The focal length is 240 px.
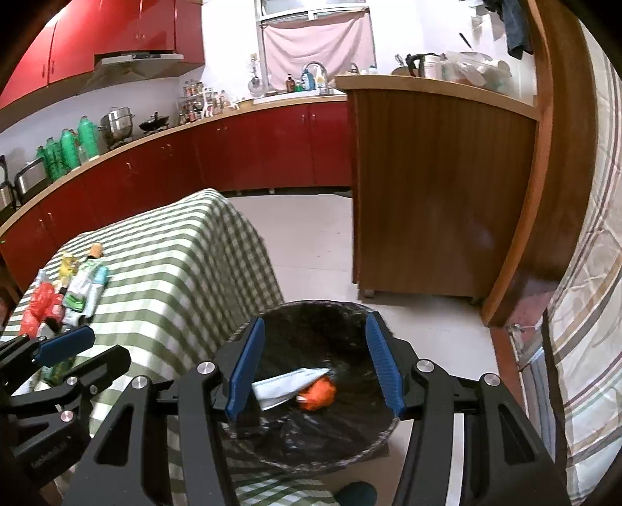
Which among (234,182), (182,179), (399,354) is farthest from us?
(234,182)

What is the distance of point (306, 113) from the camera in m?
1.46

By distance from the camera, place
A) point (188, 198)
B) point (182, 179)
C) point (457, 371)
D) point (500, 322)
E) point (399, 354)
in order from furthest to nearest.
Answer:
1. point (182, 179)
2. point (500, 322)
3. point (457, 371)
4. point (188, 198)
5. point (399, 354)

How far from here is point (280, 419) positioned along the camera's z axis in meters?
0.25

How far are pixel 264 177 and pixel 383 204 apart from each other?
1435mm

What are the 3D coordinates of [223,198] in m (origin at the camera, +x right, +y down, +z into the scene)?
(-0.191, -0.132, 0.460)

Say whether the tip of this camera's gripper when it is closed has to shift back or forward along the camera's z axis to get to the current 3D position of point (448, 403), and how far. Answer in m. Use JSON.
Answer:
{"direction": "back", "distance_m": 0.075}

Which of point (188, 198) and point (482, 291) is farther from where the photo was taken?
point (482, 291)

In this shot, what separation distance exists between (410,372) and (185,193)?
209.6cm

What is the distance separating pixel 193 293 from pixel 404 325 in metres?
0.74

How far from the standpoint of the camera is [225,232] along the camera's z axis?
42.6 cm

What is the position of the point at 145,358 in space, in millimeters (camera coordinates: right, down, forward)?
(-135, 77, 143)

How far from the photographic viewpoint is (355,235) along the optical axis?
0.76 metres

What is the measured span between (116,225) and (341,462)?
563mm

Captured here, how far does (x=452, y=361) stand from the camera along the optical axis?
649 mm

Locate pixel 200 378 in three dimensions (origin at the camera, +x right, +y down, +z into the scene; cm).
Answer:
(-3.9, 4.0, 6.8)

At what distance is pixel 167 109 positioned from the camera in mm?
1717

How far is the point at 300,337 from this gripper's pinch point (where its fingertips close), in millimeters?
216

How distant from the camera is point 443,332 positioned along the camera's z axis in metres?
0.75

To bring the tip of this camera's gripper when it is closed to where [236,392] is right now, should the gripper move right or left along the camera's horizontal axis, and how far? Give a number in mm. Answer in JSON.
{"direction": "left", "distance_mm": 28}

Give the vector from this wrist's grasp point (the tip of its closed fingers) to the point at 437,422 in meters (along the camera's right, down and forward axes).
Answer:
(0.033, 0.008, -0.081)

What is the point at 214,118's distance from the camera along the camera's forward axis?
1.58 metres

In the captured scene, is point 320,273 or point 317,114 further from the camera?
point 317,114

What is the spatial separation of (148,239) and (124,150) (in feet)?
4.70

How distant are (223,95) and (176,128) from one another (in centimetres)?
69.7

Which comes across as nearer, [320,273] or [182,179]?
[320,273]

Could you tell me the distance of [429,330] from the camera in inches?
30.11
